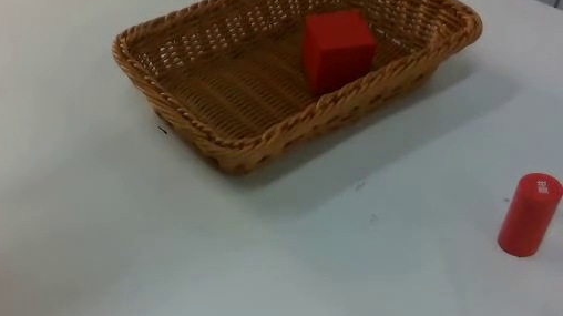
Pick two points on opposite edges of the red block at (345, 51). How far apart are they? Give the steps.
True span ≈ 6.6 cm
Edge pixels: (302, 56), (375, 48)
Apparent span = √((375 - 302)² + (56 - 48)²) = 73 px
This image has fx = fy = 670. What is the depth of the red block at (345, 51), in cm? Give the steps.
Depth = focal length · true span / apparent span = 670 · 6.6 / 73 = 60.6 cm
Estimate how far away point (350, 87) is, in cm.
55.0
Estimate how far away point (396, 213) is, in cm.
53.3
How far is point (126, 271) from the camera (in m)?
0.51
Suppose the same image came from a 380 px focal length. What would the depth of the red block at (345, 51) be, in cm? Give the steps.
Depth = focal length · true span / apparent span = 380 · 6.6 / 73 = 34.4 cm
